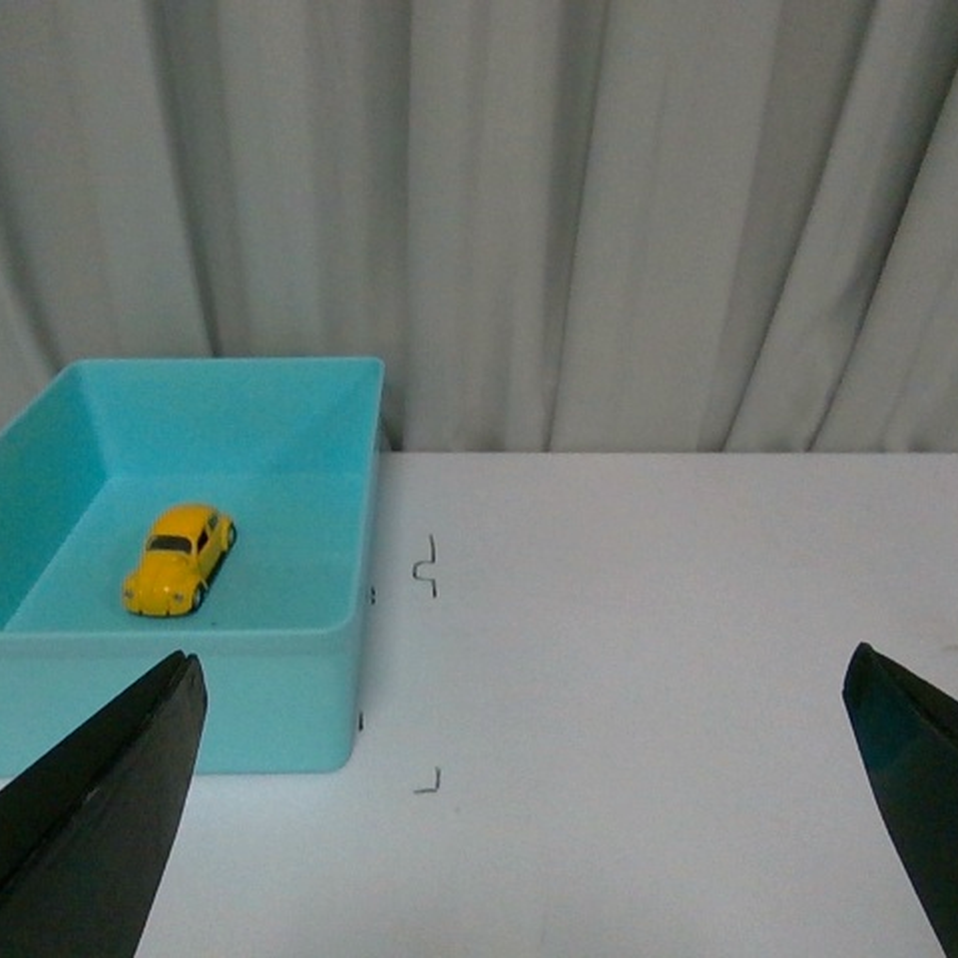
remaining gripper advance to the toy at pixel <190, 539>: 332 millimeters
the toy at pixel <190, 539> offset from gripper (L/R): left: 162 millimeters
